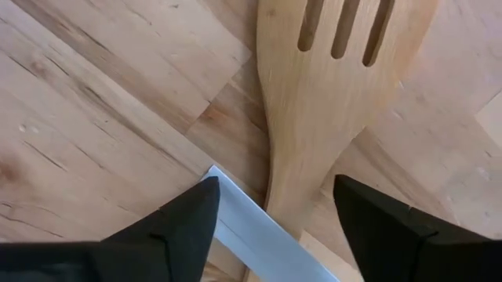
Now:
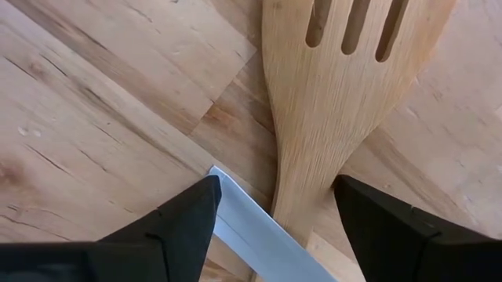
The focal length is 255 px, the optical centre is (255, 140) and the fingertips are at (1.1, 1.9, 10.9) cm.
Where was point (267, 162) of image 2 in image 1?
[259, 160]
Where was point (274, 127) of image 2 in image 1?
[268, 127]
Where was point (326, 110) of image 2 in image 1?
[317, 112]
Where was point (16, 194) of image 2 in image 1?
[11, 191]
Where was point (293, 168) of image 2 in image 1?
[286, 166]
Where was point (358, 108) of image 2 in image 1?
[346, 110]
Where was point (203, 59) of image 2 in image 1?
[200, 62]
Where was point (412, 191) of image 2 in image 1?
[399, 191]
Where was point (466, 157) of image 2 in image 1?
[449, 160]
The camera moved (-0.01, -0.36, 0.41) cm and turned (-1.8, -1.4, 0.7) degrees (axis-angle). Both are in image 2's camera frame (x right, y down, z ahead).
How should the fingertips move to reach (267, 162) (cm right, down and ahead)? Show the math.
Match in image 1: (259, 160)
Lens distortion: small
With the camera's turn undone = (259, 160) rotated by (1.8, 1.4, -0.7) degrees = (265, 152)
Shift in y = 152 - 162 = -10 px
Pixels from centre = 152 - 140 = 12 px
Depth = (focal length * move down - pixels from centre * move ahead) / shift = (255 * (-0.36) - 12 * 0.41) / (-10) = (-91.8 - 4.92) / (-10) = -96.72 / (-10) = 9.7 cm
Right of the camera = (x - centre x) * depth / focal length = (267 - 255) * 9.7 / 255 = 0.5 cm
Down from the camera = (y - centre y) * depth / focal length = (162 - 140) * 9.7 / 255 = 0.8 cm
Offset = (right, down, depth) - fingertips = (0.5, 0.8, 9.7) - (1.1, 1.9, 10.9) = (-0.6, -1.1, -1.2) cm
Would the fingertips close on that exact spot? maybe
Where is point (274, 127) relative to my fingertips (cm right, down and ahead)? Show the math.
Match in image 1: (268, 127)
Lens distortion: small
With the camera's turn undone = (268, 127) rotated by (1.8, 1.4, -0.7) degrees = (274, 119)
Shift in y = 119 - 127 = -8 px, too small to triangulate
Depth by eye ~ 9.4 cm
Right of the camera = (x - centre x) * depth / focal length = (274 - 255) * 9.4 / 255 = 0.7 cm
Down from the camera = (y - centre y) * depth / focal length = (127 - 140) * 9.4 / 255 = -0.5 cm
Offset = (right, down, depth) - fingertips = (0.7, -0.5, 9.4) - (1.1, 1.9, 10.9) = (-0.4, -2.4, -1.5) cm
Would the fingertips close on that exact spot? no
